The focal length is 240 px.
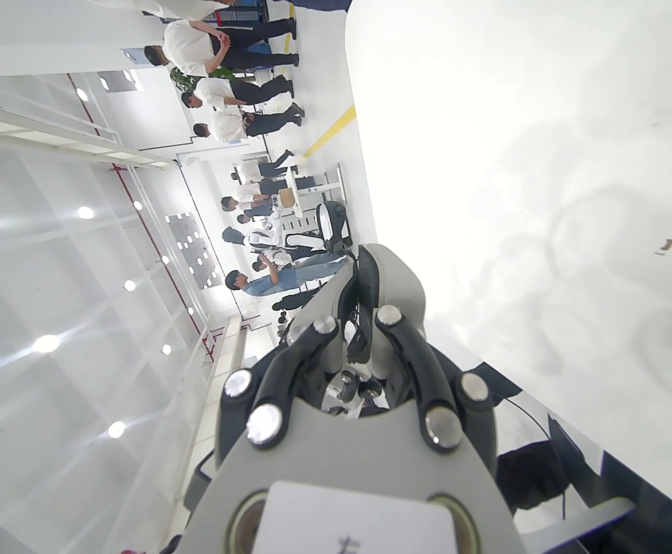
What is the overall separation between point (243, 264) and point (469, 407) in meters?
6.572

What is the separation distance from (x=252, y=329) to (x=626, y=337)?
673.1 centimetres

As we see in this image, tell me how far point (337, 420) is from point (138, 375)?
5.526m

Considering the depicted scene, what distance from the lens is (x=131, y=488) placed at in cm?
318.7

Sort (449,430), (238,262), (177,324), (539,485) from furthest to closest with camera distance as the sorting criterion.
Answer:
(238,262) > (177,324) > (539,485) > (449,430)

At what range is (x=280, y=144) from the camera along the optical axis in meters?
5.399

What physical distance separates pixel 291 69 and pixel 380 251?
4547mm

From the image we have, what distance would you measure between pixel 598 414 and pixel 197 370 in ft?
21.048

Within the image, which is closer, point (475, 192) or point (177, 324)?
point (475, 192)

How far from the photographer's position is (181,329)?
516.7 cm

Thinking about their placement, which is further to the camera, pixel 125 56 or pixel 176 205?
pixel 176 205

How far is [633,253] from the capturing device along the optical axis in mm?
166

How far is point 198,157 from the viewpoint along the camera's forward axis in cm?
549.5

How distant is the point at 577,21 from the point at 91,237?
19.430 feet

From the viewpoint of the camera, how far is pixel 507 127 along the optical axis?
0.224 m

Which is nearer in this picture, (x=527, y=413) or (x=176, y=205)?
(x=527, y=413)

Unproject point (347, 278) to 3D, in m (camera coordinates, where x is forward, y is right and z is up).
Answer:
(0.113, -0.004, -0.009)

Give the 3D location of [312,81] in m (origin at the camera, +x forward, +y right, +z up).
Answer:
(2.824, -0.528, 2.152)

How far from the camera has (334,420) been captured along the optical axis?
0.060m

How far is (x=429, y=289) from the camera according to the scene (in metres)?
0.434

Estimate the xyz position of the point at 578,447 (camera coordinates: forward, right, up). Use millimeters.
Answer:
(589, 561, -475)

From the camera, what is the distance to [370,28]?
382mm

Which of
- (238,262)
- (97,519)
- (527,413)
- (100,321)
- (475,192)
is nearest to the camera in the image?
(475,192)
